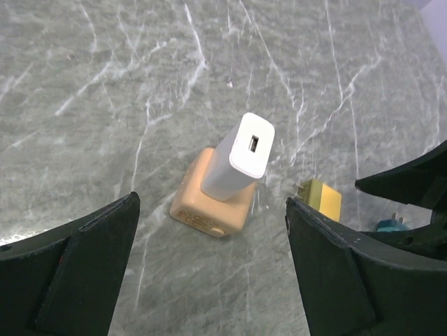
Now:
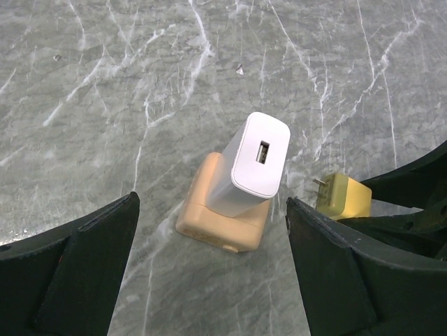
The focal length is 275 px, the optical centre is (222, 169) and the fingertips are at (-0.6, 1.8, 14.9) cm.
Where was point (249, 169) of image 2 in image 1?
[243, 155]
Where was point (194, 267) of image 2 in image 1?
[183, 249]
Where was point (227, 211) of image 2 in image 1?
[219, 195]
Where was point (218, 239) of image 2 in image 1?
[208, 220]
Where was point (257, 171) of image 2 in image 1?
[249, 156]
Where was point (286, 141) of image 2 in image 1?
[272, 138]
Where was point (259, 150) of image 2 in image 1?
[251, 142]
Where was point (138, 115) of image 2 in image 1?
[140, 113]
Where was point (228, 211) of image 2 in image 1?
[219, 195]
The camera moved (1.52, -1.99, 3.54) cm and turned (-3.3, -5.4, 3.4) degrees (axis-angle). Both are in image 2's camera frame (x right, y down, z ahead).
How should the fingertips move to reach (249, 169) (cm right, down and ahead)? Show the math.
In image 1: (243, 155)
Lens distortion: small
Without the rotation = (243, 155) rotated by (3.3, 5.4, -3.4) degrees = (268, 137)
Shift in y = 137 - 169 = -32 px
Pixels from centre = 137 - 169 = -32 px
Depth = (focal length × move down - pixels from centre × move ahead) / shift = (275 × (-1.99) - (-32) × 3.54) / (-32) = (-547.25 - (-113.28)) / (-32) = -433.97 / (-32) = 13.6 cm
Right of the camera = (x - centre x) × depth / focal length = (249 - 222) × 13.6 / 275 = 1.3 cm
Down from the camera = (y - centre y) × depth / focal length = (169 - 169) × 13.6 / 275 = 0.0 cm
From the fingertips = (right, down, depth) - fingertips = (1.3, 0.0, 13.6) - (-0.6, 1.8, 14.9) = (1.9, -1.8, -1.3) cm
Is that point where the fingertips would close? no
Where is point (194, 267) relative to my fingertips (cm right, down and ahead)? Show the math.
In image 1: (183, 249)
Lens distortion: small
Without the rotation = (183, 249) rotated by (3.3, 5.4, -3.4) degrees = (214, 233)
Shift in y = 233 - 267 = -34 px
Pixels from centre = 233 - 169 = 64 px
Depth = (focal length × move down - pixels from centre × move ahead) / shift = (275 × (-1.99) - 64 × 3.54) / (-34) = (-547.25 - 226.56) / (-34) = -773.81 / (-34) = 22.8 cm
Right of the camera = (x - centre x) × depth / focal length = (194 - 222) × 22.8 / 275 = -2.3 cm
Down from the camera = (y - centre y) × depth / focal length = (267 - 169) × 22.8 / 275 = 8.1 cm
From the fingertips = (right, down, depth) - fingertips = (-2.3, 8.1, 22.8) - (-0.6, 1.8, 14.9) = (-1.7, 6.3, 7.9) cm
Is that point where the fingertips would close? no
